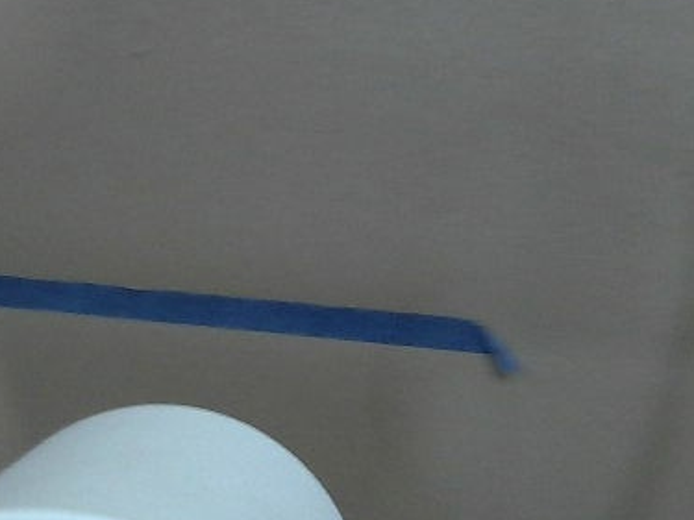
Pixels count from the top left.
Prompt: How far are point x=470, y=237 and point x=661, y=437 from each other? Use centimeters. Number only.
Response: 7.9

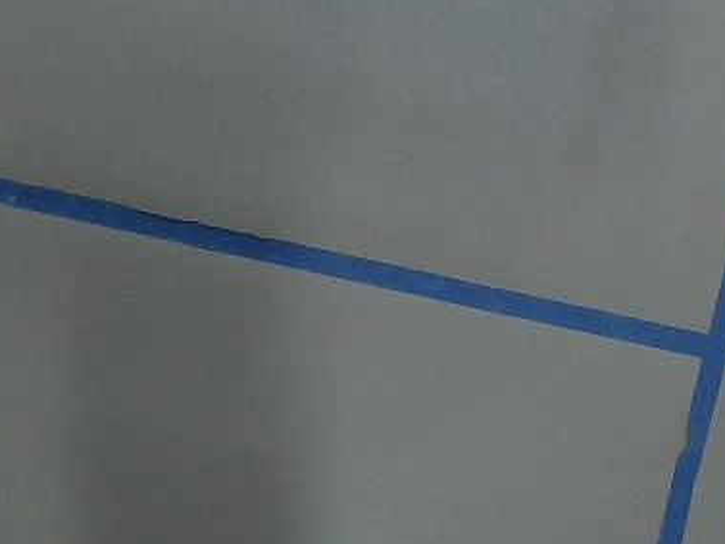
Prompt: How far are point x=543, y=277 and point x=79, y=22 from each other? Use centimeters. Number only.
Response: 20.7

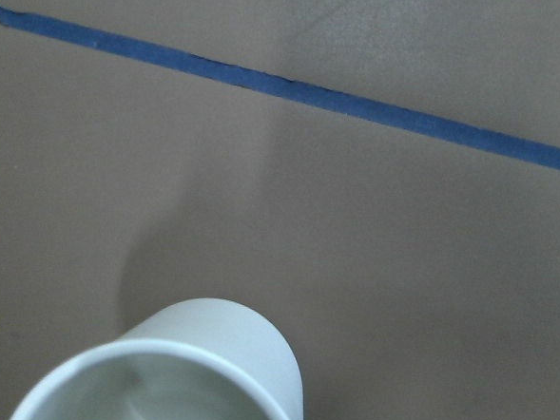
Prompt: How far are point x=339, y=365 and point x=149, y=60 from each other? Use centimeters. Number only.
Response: 17.5

